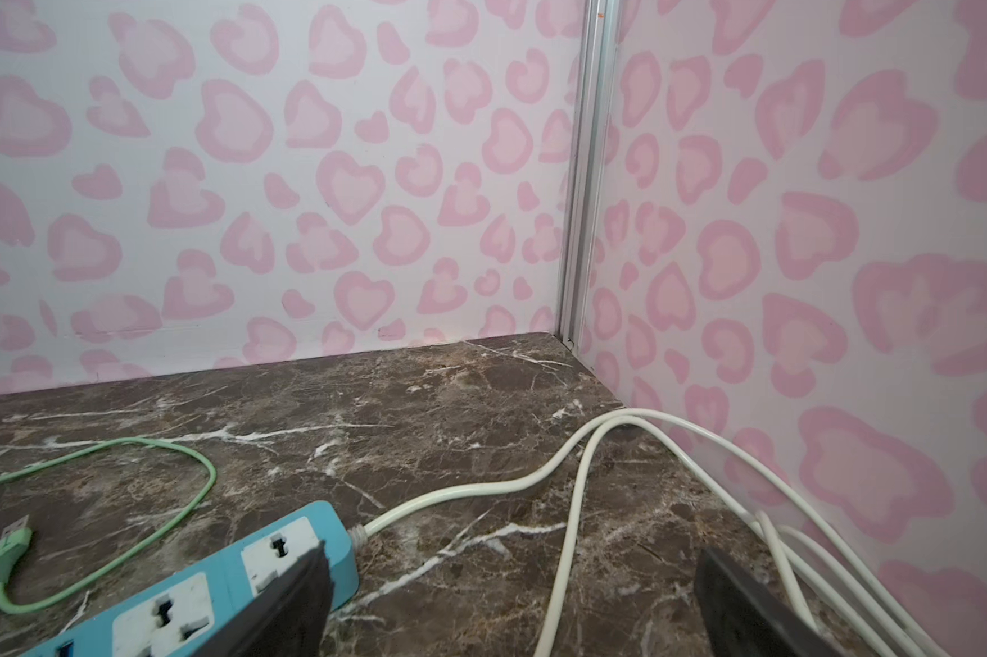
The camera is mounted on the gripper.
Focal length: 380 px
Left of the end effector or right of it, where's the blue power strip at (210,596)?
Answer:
Pretty sure it's left.
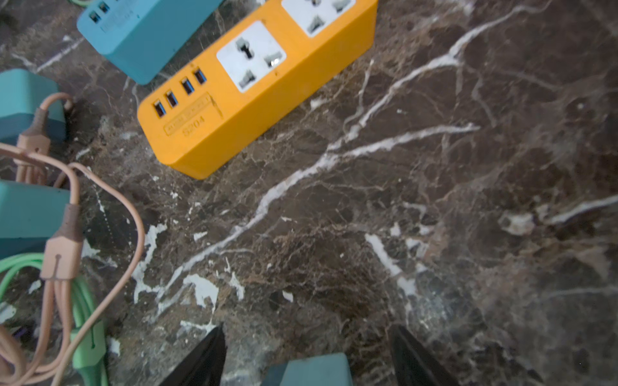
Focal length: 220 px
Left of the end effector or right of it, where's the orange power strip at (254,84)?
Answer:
Pretty sure it's left.
